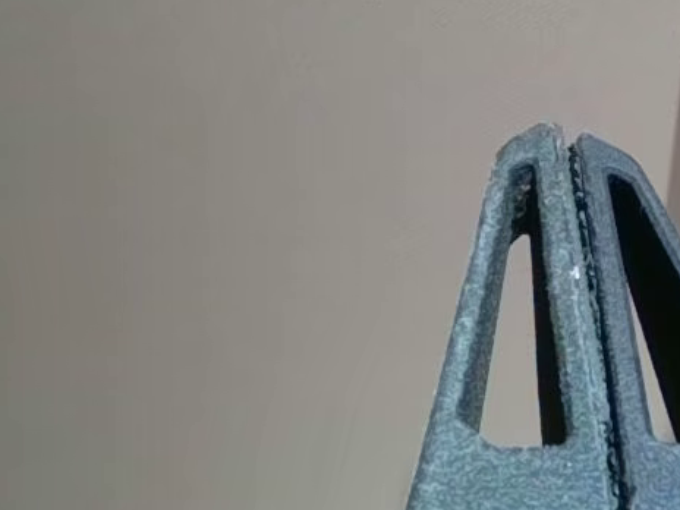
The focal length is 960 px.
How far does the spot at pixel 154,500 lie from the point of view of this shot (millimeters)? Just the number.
475

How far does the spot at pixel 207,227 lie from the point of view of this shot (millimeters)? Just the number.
364

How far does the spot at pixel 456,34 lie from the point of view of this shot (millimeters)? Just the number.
328

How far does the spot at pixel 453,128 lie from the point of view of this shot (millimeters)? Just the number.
357

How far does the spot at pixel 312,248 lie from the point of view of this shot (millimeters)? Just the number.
384

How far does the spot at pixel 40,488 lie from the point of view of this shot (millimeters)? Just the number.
447

